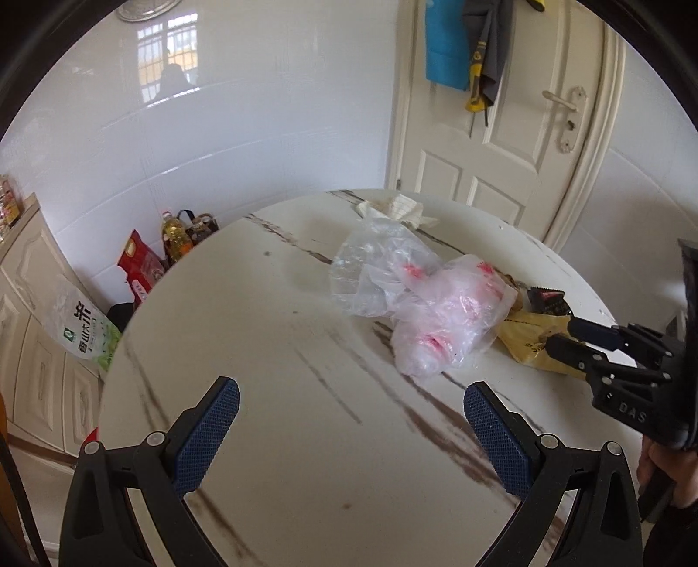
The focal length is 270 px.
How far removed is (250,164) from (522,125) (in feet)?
3.660

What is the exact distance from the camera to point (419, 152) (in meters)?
1.285

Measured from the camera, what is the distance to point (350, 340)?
0.844 feet

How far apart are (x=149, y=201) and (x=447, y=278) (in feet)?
3.955

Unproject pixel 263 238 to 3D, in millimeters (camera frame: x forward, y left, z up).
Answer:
(360, 121, 68)

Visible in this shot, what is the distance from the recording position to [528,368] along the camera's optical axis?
0.230 meters

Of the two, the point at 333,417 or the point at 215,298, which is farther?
the point at 215,298

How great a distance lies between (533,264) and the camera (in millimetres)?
353

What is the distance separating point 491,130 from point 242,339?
112.8 cm

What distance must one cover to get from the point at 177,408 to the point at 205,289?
14.7cm

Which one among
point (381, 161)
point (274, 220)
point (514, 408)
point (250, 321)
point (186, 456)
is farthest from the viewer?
point (381, 161)

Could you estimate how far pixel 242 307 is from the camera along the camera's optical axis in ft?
0.916

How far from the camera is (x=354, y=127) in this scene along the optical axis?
3.818 feet

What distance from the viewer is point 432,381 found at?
227 mm

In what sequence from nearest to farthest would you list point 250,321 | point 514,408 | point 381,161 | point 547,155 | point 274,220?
point 514,408 → point 250,321 → point 274,220 → point 547,155 → point 381,161

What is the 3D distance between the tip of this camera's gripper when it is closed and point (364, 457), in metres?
0.109

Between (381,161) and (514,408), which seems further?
(381,161)

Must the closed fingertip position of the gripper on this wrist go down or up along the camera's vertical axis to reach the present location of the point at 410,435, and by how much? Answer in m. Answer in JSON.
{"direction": "down", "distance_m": 0.083}

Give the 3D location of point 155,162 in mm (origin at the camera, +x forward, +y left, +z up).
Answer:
(811, 787, 504)

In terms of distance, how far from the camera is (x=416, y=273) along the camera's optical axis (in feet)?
0.856

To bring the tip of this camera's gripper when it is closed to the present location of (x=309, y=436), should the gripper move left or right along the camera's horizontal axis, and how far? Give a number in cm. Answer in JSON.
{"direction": "left", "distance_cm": 3.3}

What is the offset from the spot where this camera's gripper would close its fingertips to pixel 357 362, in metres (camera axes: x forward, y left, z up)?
(0.110, -0.006, -0.033)

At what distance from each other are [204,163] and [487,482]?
4.128ft

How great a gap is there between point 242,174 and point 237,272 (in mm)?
952

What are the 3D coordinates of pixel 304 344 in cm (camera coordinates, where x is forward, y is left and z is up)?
(25.2, 4.4, -5.4)

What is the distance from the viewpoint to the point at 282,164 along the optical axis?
44.65 inches

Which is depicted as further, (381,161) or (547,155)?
(381,161)
